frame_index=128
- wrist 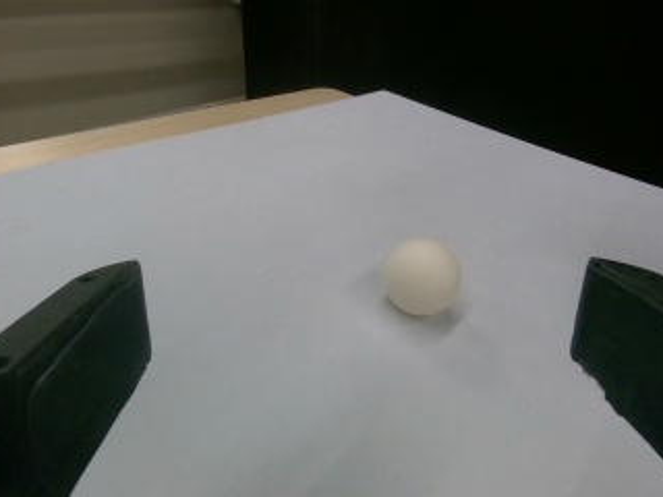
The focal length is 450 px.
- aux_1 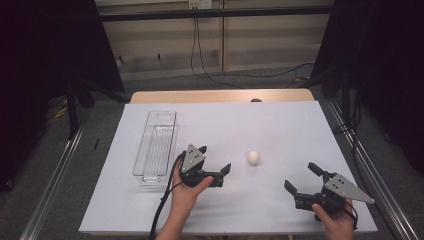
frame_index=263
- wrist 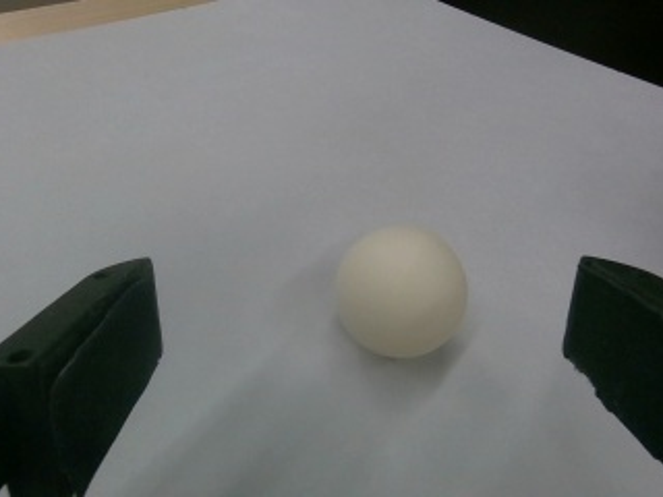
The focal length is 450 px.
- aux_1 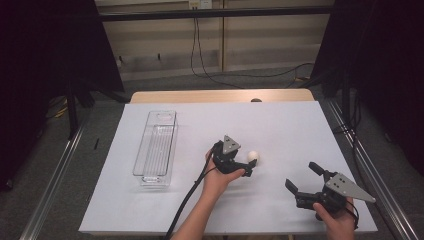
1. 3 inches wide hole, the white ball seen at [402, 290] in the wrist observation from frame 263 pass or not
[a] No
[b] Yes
[b]
